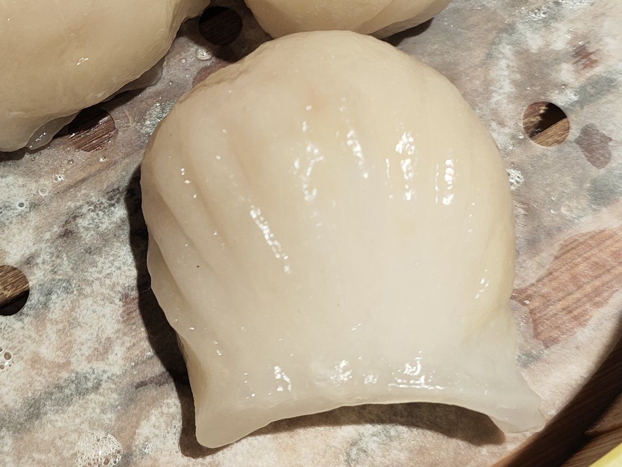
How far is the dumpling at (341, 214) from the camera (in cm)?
14.4
